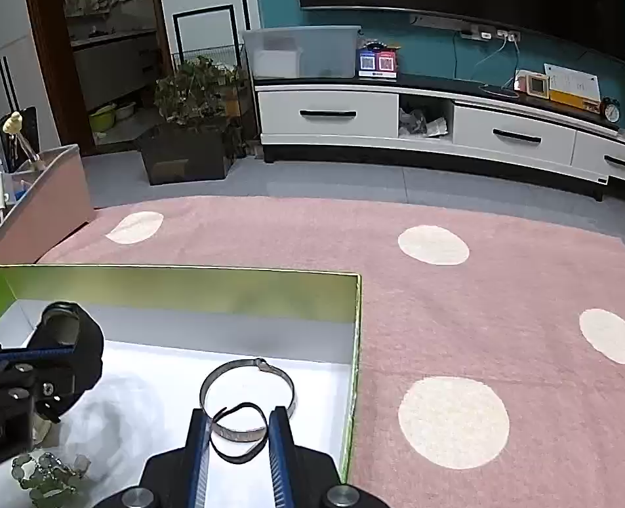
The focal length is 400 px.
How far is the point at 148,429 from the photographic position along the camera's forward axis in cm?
21.4

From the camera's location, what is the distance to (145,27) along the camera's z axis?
129.18 inches

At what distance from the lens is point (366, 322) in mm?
299

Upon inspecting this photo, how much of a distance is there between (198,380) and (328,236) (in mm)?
206

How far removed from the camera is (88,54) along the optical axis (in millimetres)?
2512

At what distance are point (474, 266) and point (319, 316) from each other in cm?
19.5

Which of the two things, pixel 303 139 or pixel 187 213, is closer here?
pixel 187 213

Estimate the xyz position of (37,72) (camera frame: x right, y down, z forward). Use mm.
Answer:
(-1646, -1254, 1949)

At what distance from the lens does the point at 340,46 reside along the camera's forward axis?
152.7 centimetres

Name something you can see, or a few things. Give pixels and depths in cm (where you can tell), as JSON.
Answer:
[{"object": "box", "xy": [351, 351]}, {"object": "thin black ring", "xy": [241, 432]}, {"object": "cloth", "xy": [509, 317], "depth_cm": 30.2}, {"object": "green trinket", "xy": [48, 479], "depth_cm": 16.7}]

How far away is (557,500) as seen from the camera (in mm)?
170

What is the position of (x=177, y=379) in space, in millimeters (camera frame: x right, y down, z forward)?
(-89, 83, 248)

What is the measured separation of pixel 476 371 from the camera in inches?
10.07

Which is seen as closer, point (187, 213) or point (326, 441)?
point (326, 441)

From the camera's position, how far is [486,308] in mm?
312

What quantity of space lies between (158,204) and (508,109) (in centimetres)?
159.1

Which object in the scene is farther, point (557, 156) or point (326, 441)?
point (557, 156)

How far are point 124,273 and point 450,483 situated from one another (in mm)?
236
